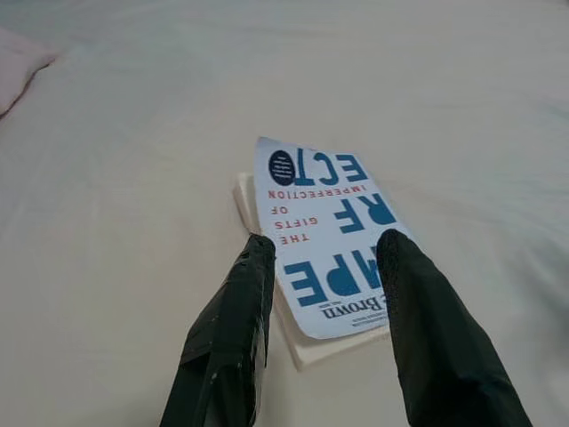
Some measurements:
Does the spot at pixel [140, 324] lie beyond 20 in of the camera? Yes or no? No
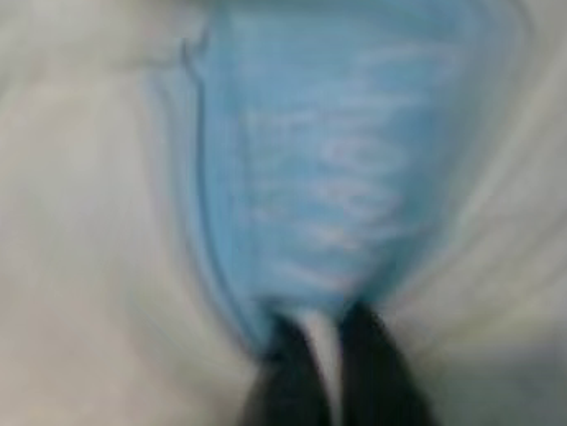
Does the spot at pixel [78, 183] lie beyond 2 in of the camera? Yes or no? Yes
